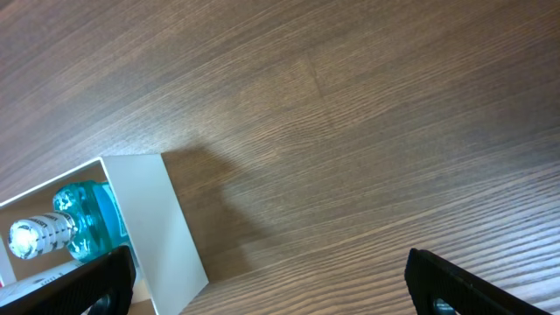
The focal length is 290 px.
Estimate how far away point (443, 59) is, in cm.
30.7
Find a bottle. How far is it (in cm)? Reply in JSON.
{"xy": [84, 227], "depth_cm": 25.4}
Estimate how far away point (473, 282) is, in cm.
6.8
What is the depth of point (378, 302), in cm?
33.1
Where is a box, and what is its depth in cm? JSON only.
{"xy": [173, 281], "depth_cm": 31.3}
